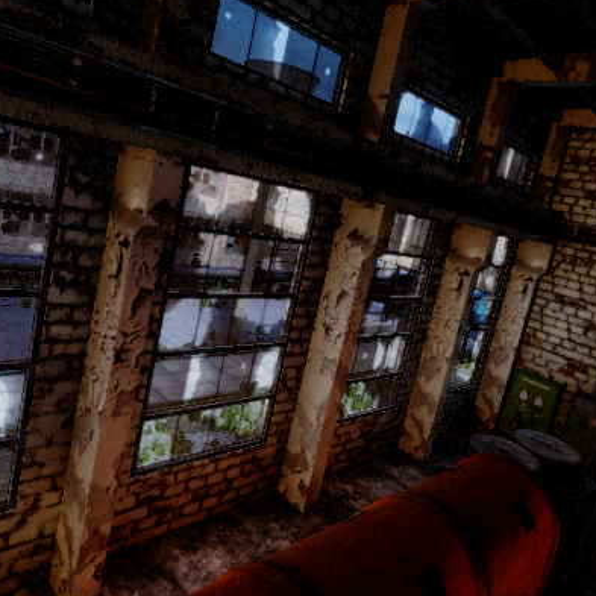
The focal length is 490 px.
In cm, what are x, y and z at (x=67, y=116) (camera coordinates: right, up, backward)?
(-235, 187, -483)

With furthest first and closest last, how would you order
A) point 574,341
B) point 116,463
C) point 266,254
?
point 266,254, point 574,341, point 116,463

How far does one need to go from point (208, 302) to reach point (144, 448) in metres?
14.2

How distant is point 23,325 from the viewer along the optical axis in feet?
58.8

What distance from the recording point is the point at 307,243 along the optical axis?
9122 millimetres

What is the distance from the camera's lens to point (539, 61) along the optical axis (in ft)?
36.0

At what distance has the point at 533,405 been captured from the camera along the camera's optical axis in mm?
15232

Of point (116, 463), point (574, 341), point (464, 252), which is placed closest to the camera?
point (116, 463)

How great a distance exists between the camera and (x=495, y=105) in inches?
462

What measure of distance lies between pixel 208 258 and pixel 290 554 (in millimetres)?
25981

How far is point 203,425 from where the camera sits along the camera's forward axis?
13817 millimetres

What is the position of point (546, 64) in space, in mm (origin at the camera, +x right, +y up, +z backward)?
(5543, 5221, -10389)

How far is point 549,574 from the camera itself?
10248 mm

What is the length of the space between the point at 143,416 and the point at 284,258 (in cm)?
2821

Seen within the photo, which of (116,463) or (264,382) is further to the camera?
(264,382)

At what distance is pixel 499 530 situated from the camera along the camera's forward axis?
790 cm

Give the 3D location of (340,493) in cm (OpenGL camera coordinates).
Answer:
(94, -427, -1111)

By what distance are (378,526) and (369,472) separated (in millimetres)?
5494

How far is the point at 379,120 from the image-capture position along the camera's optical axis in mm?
8749

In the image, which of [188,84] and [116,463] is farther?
[116,463]

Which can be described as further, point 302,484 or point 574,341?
point 574,341

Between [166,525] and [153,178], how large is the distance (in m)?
6.28

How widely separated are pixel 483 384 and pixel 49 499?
1349cm
